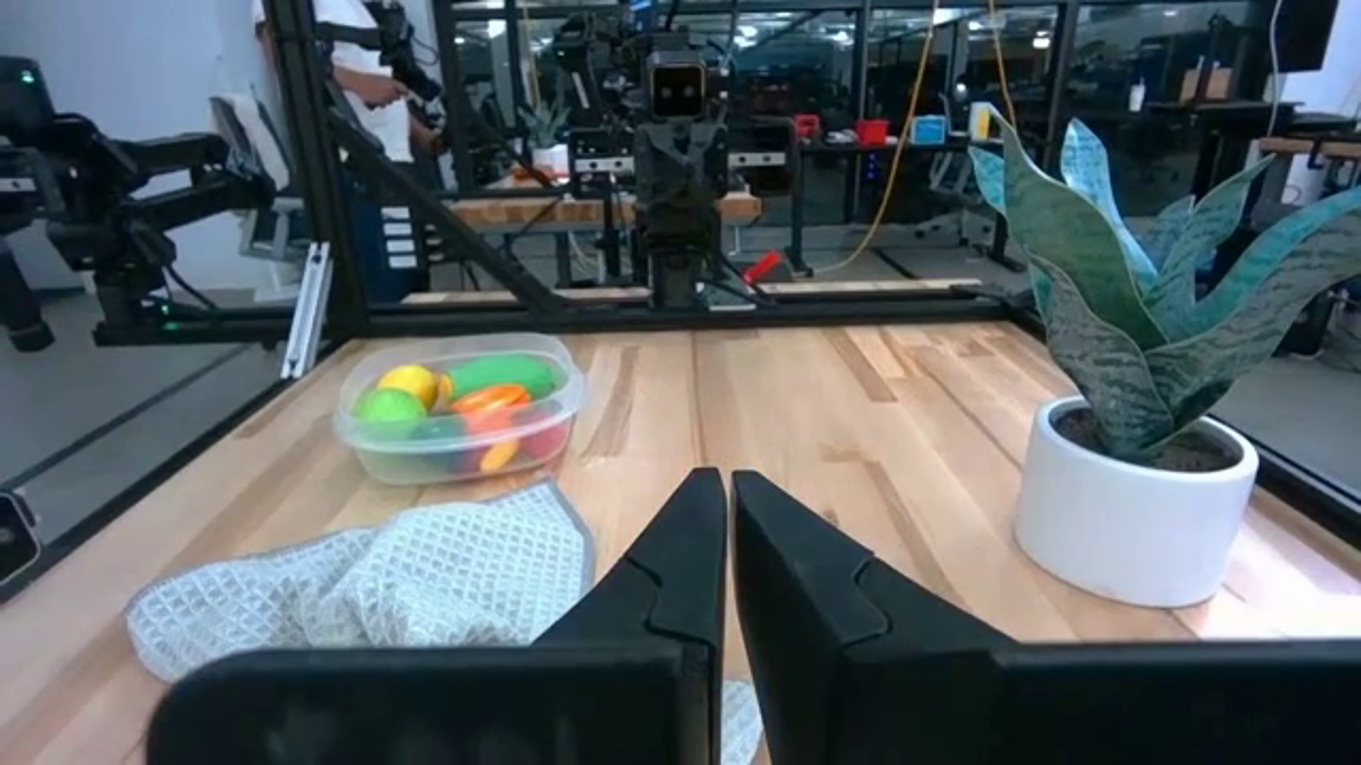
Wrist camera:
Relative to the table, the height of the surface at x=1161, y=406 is 10.1 cm.
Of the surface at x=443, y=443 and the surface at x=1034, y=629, the surface at x=443, y=443 is higher.
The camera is 23.9 cm above the table.
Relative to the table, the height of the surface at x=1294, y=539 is 0.0 cm.
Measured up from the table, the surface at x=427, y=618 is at 7.1 cm.
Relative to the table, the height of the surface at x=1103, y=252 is 17.1 cm.
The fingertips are 17.9 cm off the table.
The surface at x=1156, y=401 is 10.3 cm above the table.
